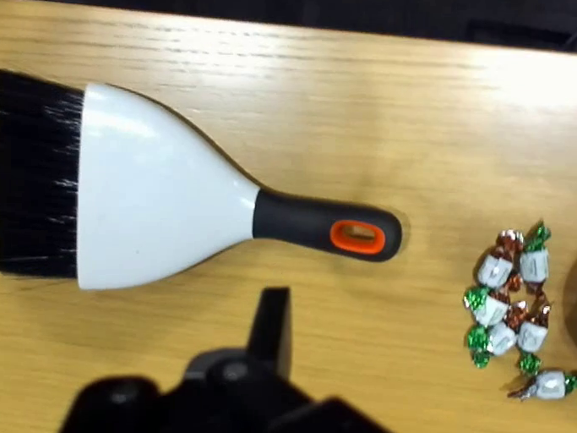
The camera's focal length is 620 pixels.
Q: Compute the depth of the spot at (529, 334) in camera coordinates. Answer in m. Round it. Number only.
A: 0.43
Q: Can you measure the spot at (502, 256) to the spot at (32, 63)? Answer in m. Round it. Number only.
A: 0.35
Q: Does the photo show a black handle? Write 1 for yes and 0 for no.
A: 1
